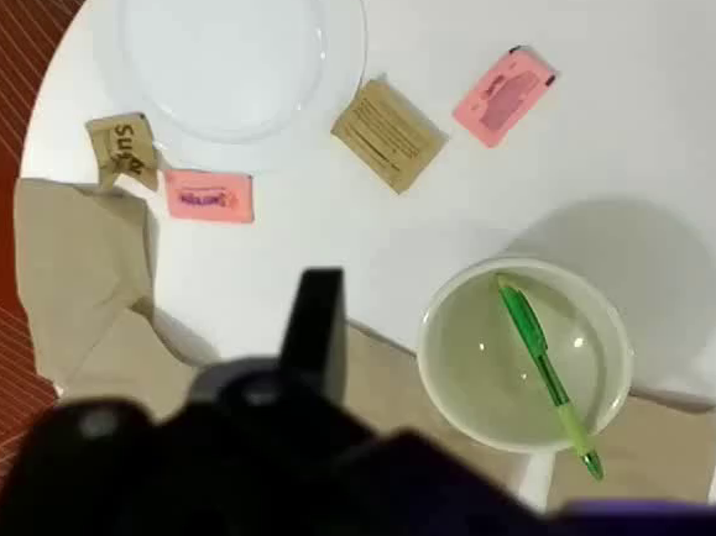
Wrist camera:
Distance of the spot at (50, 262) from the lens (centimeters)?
67.5 cm
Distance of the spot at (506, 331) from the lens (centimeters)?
60.8 cm
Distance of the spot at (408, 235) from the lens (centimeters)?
60.7 cm
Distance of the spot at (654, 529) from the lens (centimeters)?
9.4 cm
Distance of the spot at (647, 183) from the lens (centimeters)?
55.8 cm
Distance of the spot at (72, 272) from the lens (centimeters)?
67.3 cm
